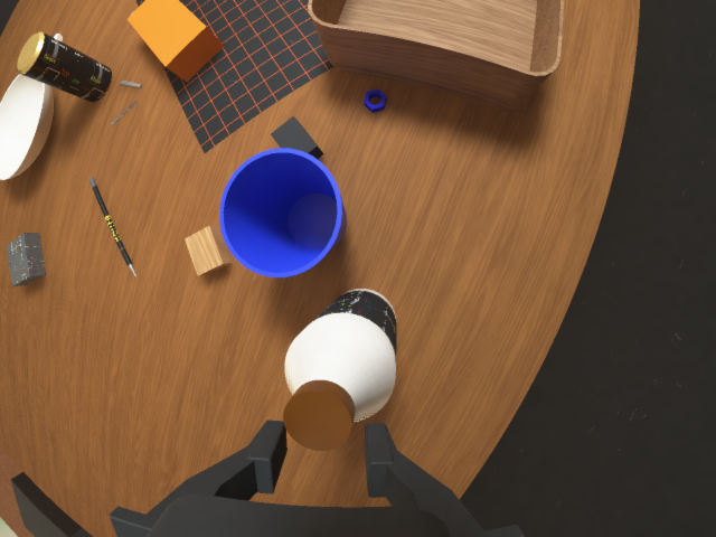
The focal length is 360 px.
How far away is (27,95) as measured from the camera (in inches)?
13.67

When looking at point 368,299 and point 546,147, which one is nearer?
point 368,299

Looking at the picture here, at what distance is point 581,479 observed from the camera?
0.592ft

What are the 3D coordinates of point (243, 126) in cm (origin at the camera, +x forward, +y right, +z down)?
(33.1, -11.7, -14.4)

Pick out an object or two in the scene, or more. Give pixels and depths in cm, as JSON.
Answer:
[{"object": "nut", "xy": [370, 96], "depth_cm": 31.0}, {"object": "bottle", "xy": [344, 363], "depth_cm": 17.0}, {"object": "pen", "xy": [112, 226], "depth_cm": 35.1}, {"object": "cup", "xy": [282, 213], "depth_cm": 31.3}, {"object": "block", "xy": [208, 250], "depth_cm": 32.3}]

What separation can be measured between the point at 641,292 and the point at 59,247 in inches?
25.47

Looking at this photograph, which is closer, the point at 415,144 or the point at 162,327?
the point at 415,144

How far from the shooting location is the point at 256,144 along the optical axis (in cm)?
33.0

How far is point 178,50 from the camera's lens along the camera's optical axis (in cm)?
28.6

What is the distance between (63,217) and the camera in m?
0.368

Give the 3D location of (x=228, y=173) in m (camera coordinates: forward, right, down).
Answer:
(0.336, -0.131, -0.096)

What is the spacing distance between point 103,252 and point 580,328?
1.727ft

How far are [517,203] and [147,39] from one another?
431 millimetres

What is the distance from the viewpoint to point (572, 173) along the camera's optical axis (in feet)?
0.979

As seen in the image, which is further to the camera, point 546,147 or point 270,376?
point 270,376

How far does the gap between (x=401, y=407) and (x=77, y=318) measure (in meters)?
0.432

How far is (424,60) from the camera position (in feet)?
0.833

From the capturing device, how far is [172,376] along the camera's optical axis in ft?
1.186
